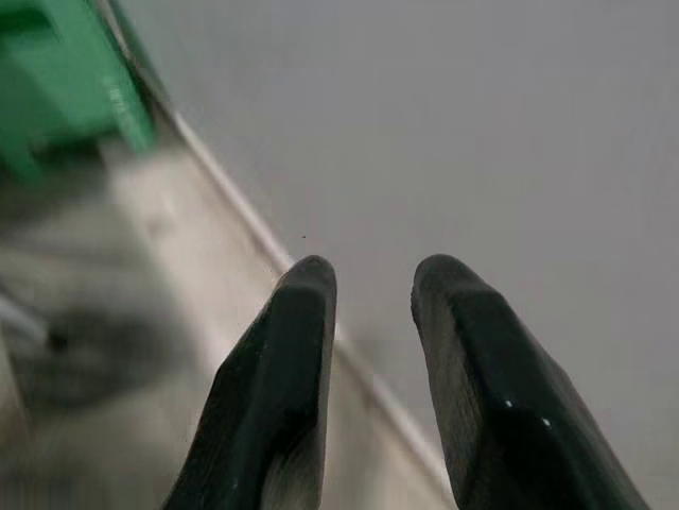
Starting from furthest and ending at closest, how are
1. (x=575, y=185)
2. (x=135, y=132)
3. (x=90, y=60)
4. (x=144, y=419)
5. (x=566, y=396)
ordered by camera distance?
1. (x=135, y=132)
2. (x=90, y=60)
3. (x=144, y=419)
4. (x=575, y=185)
5. (x=566, y=396)

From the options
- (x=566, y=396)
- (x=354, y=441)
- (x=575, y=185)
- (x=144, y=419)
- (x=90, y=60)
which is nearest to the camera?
(x=566, y=396)

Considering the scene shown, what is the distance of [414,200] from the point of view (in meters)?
0.314

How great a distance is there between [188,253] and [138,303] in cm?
13.6

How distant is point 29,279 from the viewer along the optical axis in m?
0.866

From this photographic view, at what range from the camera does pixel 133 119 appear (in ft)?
3.312

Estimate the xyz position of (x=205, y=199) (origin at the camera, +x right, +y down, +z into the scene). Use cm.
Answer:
(-30.8, -11.6, 97.0)

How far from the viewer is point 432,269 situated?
93 mm

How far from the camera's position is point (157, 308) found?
83.2cm

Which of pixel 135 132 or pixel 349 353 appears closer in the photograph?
pixel 349 353

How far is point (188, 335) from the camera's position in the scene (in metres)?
0.809

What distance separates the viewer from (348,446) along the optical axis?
68.6 cm

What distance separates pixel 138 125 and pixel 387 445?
0.895m

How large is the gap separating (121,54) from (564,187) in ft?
4.004

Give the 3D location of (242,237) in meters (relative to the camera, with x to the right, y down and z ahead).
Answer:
(-0.210, -0.028, 0.908)

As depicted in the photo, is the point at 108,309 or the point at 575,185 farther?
the point at 108,309

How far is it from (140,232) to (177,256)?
113 mm

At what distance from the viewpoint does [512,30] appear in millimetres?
182

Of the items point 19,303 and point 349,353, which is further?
point 19,303

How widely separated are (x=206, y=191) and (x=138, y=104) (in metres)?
0.272

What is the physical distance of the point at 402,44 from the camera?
24.3 cm

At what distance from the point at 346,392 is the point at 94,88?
82.7 centimetres

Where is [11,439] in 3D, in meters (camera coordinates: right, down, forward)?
(-0.602, 0.342, 0.783)
